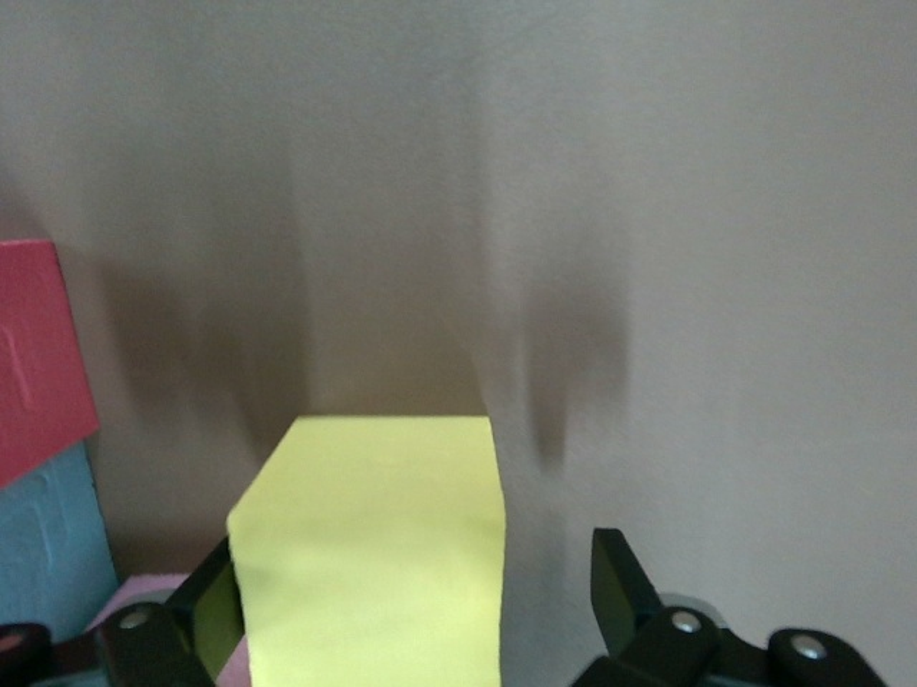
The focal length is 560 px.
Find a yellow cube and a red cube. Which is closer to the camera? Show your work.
Yellow cube: pixel (370, 551), depth ≈ 12.1 cm
Red cube: pixel (42, 372), depth ≈ 15.6 cm
Comparison: 12.1 < 15.6
Answer: yellow cube
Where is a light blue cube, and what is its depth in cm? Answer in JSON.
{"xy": [50, 536], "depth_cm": 16.2}
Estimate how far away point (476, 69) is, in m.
0.154
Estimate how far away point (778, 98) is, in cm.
15.6
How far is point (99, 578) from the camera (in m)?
0.182
